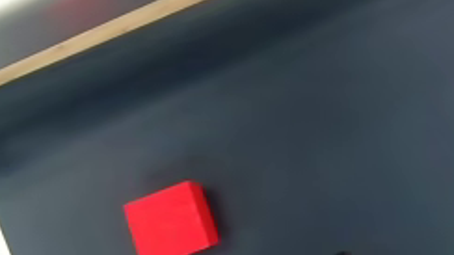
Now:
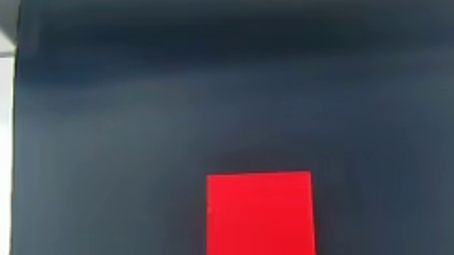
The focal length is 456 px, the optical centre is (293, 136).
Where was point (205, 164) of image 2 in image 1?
[131, 190]
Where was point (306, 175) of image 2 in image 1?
[189, 183]
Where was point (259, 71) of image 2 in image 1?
[147, 111]
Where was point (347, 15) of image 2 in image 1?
[198, 45]
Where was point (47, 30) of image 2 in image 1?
out of view
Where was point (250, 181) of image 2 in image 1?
[151, 200]
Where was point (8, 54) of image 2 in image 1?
out of view
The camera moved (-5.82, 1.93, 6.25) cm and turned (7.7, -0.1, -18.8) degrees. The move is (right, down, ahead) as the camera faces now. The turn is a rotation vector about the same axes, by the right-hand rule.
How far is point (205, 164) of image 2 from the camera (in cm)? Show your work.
In image 1: (131, 190)
Lens distortion: small
Without the rotation = (131, 190) rotated by (-7.7, 0.1, 18.8) degrees = (110, 196)
Parallax in x = 110 - 205 = -95 px
Pixels from centre = 110 - 293 = -183 px
Depth = (focal length * move right - pixels from centre * move ahead) / parallax = (456 * (-5.82) - (-183) * 6.25) / (-95) = (-2653.92 - (-1143.75)) / (-95) = -1510.17 / (-95) = 15.9 cm
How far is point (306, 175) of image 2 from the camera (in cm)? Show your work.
In image 1: (189, 183)
Lens distortion: small
Without the rotation = (189, 183) rotated by (-7.7, 0.1, 18.8) degrees = (168, 208)
Parallax in x = 168 - 306 = -138 px
Pixels from centre = 168 - 293 = -125 px
Depth = (focal length * move right - pixels from centre * move ahead) / parallax = (456 * (-5.82) - (-125) * 6.25) / (-138) = (-2653.92 - (-781.25)) / (-138) = -1872.67 / (-138) = 13.6 cm
